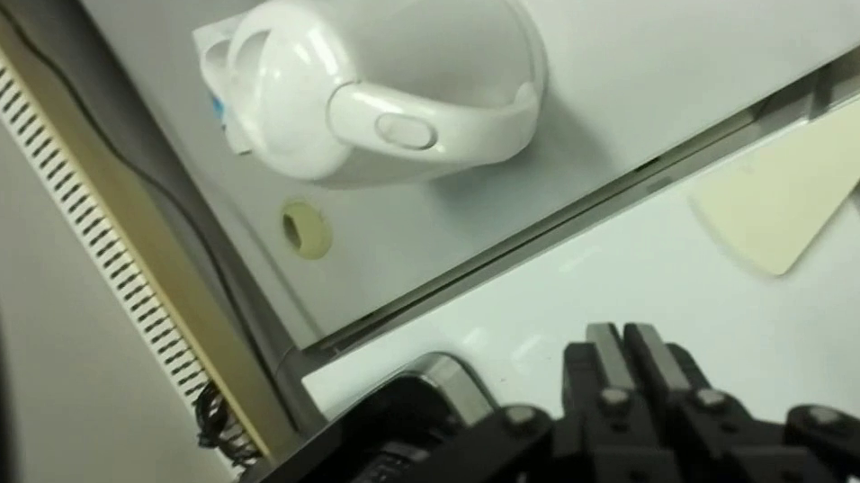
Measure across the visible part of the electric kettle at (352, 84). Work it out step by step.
Actual size ~ 26.9 cm
Endpoints: (215, 97), (544, 66)
Apparent size = sqrt((544 - 215)**2 + (97 - 66)**2) = 330 px
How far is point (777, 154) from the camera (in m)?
0.38
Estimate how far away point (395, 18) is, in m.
0.45
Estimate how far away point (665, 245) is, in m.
0.43
